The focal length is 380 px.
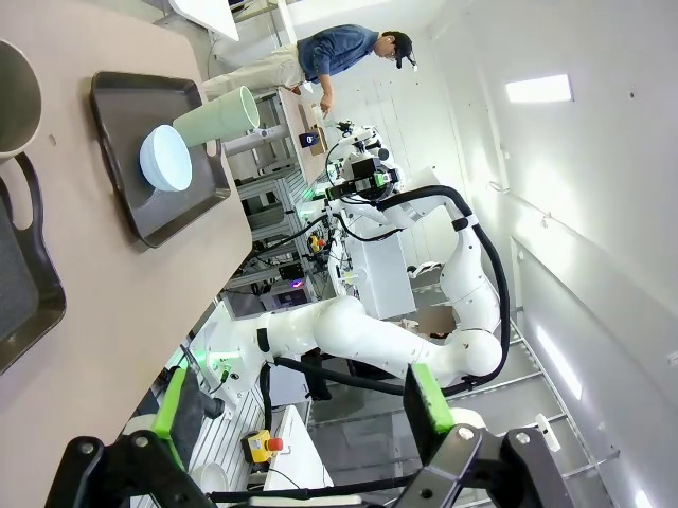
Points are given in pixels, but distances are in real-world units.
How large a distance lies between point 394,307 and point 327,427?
180.5 cm

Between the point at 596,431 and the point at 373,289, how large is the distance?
82.41 inches

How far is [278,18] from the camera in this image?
134.56 inches

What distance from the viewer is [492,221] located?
413.3 cm

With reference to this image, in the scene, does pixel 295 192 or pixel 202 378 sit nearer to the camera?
pixel 202 378

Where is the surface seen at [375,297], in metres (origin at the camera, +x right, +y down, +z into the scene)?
(0.297, 0.238, 2.540)

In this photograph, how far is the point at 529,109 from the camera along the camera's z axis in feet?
8.795

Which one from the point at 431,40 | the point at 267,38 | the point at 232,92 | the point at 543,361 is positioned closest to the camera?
the point at 232,92

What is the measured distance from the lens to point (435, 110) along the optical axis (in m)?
4.411

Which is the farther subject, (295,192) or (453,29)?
(453,29)

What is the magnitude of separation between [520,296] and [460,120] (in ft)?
7.137

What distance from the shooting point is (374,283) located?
2.550 meters

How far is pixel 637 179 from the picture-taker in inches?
63.53

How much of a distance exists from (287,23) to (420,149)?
227.8 cm

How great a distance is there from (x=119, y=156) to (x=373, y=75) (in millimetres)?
4532

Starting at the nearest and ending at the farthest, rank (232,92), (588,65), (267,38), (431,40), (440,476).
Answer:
1. (440,476)
2. (232,92)
3. (588,65)
4. (267,38)
5. (431,40)

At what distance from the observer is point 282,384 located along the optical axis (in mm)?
2470

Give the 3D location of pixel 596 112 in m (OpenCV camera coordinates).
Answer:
(1.624, -0.913, 1.826)

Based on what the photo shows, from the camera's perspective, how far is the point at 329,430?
3572mm

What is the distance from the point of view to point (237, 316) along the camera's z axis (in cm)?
283.8

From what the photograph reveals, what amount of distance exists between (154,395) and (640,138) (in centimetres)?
233.2

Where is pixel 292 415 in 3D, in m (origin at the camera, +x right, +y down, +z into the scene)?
(-0.125, 0.506, 1.199)

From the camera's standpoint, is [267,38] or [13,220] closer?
[13,220]
